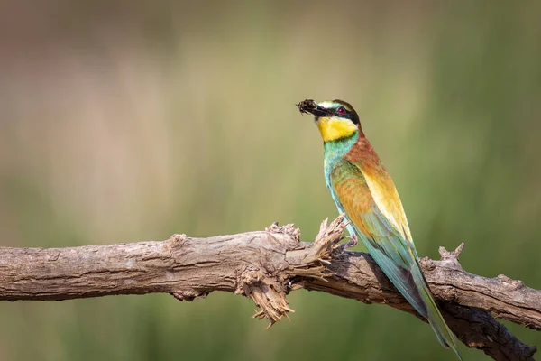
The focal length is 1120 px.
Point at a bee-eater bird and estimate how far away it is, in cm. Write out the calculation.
Position in the image: (372, 206)
Opposite edges: (311, 99), (459, 357)
Span in the image = √((459 − 311)² + (357 − 99)²) = 297 px
Actual span ≈ 25.0 cm
Depth = focal length × actual span / span in the image = 1120 × 25.0 / 297 = 94.3 cm
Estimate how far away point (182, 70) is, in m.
1.247
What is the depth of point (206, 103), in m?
1.208
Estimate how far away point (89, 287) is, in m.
0.814
